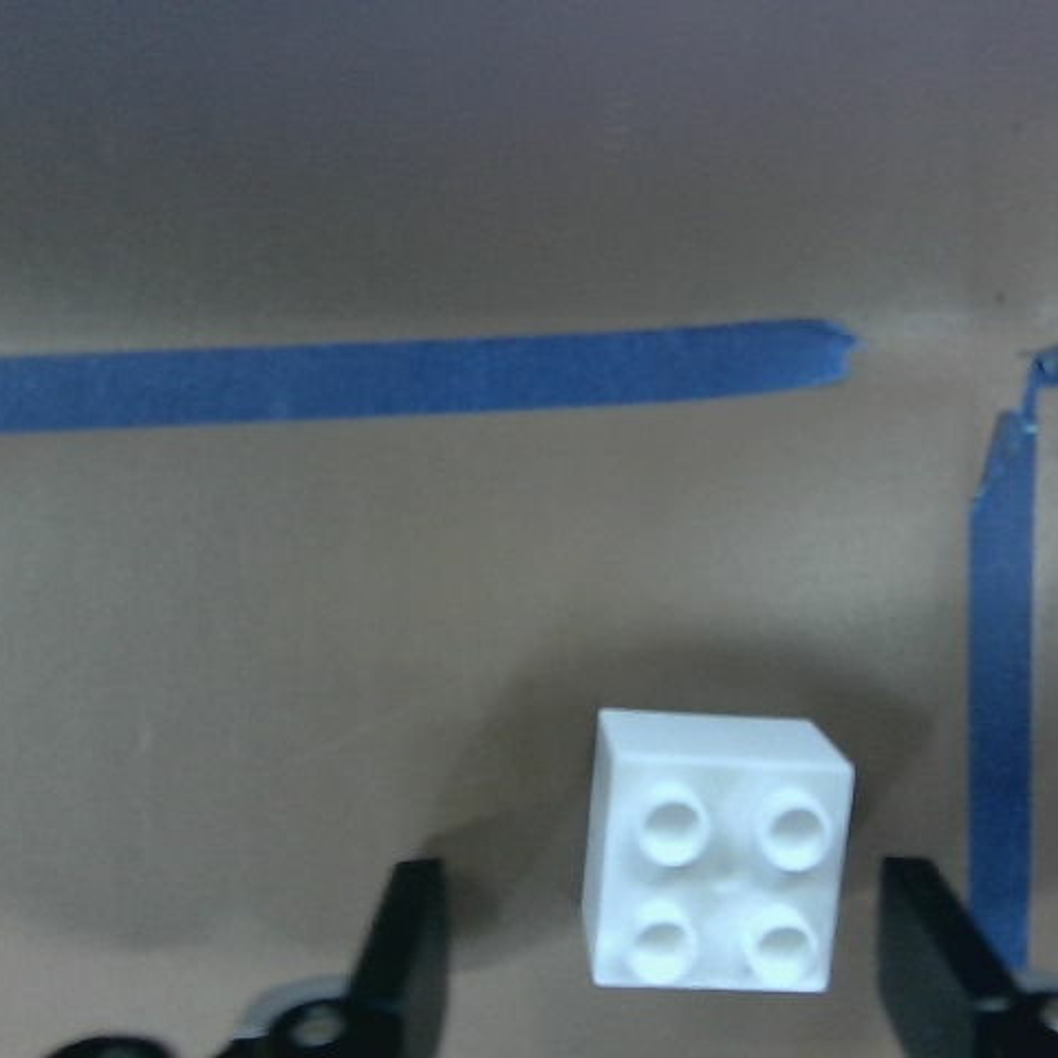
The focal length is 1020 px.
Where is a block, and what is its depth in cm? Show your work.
Pixel: (721, 814)
Edges: (709, 987), (725, 717)
Apparent size = sqrt((725 - 709)^2 + (987 - 717)^2) = 270 px
True size ≈ 3.7 cm
Depth = focal length * true size / apparent size = 1020 * 3.7 / 270 = 14.0 cm
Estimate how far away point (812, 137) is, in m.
0.146
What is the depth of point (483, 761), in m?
0.155
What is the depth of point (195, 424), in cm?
14.4
